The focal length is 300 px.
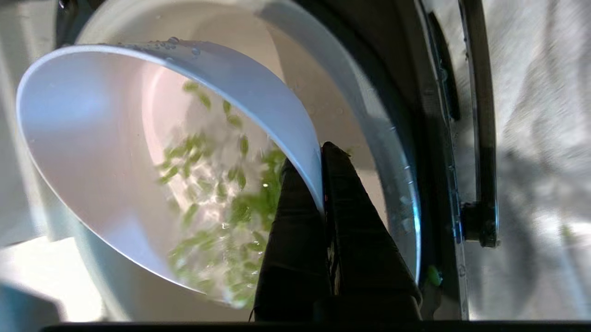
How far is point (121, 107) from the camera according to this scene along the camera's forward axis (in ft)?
0.531

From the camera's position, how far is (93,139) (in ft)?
0.526

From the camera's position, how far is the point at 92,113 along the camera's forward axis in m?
0.154

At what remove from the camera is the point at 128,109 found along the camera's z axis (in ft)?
0.540

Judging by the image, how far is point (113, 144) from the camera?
16.8 centimetres

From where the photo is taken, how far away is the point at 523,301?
0.724 ft
